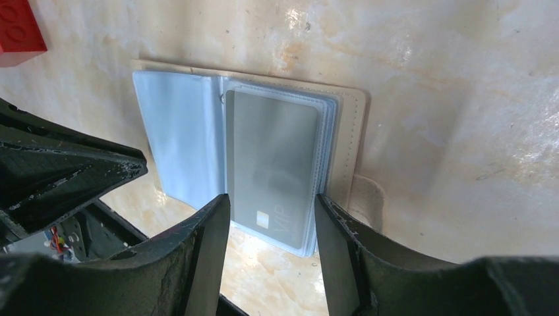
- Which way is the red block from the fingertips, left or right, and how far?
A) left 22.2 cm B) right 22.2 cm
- A)
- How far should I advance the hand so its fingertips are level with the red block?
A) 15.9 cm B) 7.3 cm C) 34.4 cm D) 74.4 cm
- A)
